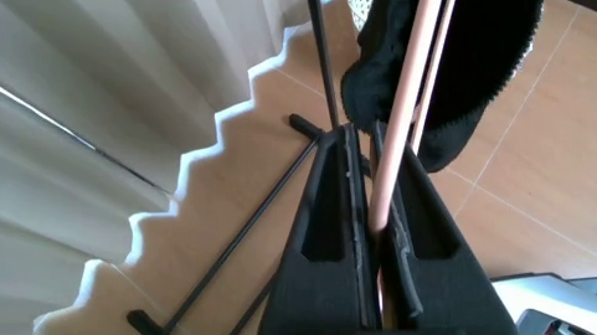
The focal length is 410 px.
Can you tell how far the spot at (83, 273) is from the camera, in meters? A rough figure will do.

approx. 1.3 metres

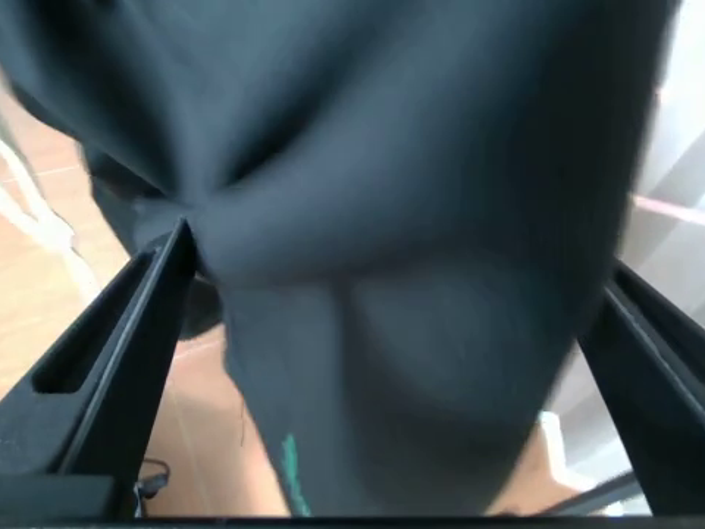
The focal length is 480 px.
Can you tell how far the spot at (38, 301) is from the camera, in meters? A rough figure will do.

approx. 1.2 metres

